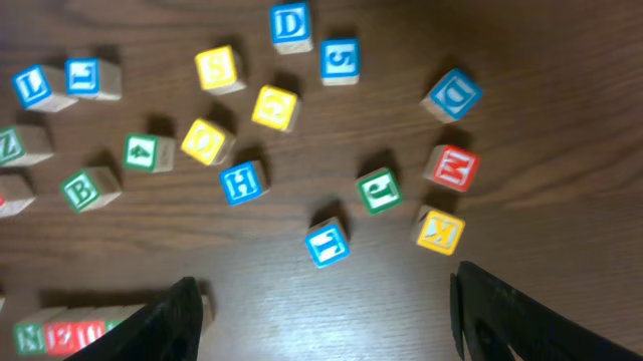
To land the fingertips on the yellow cube at pixel (275,113), translate the gripper 0.037m to the left, 0.008m up and 0.196m forward.
For the fingertips to be even with the block at pixel (454,95), the arm must advance 0.191m.
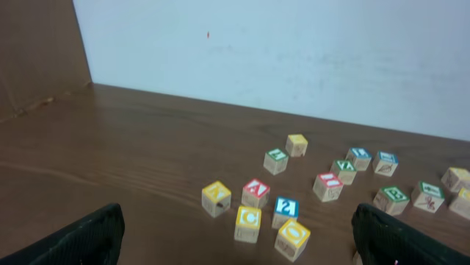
For the fingertips to be even with the block at pixel (216,192), the arm must advance 0.187m.
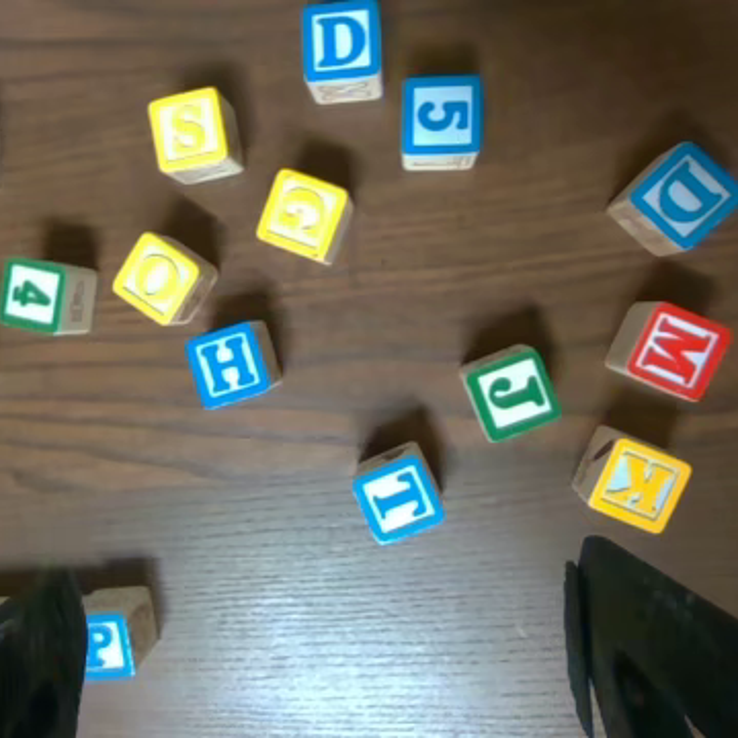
For the fingertips to be even with the block at pixel (681,195), the arm must advance 0.181m.
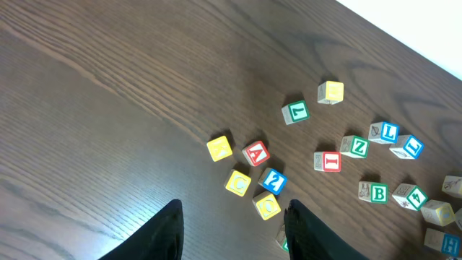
For the fingertips to be even with the block at pixel (406,149), the arm must advance 0.263m.
